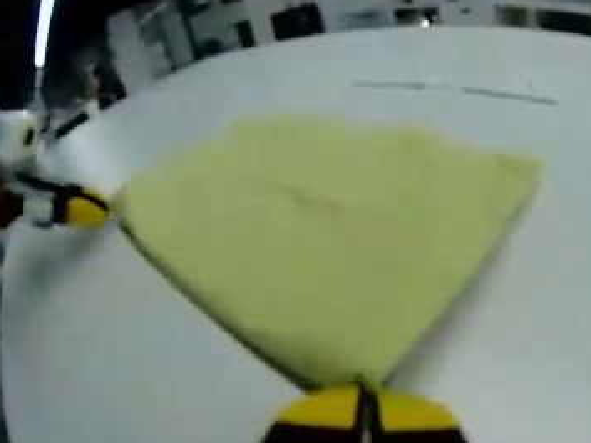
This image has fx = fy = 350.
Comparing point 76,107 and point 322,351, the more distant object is point 76,107.
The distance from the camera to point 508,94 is 340 millimetres.
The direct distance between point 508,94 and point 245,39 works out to 3434 millimetres.
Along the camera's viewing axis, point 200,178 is 333 millimetres out.
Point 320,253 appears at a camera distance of 186 millimetres.
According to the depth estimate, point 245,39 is 3220 millimetres from the camera.
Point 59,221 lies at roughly 312 millimetres from the camera.
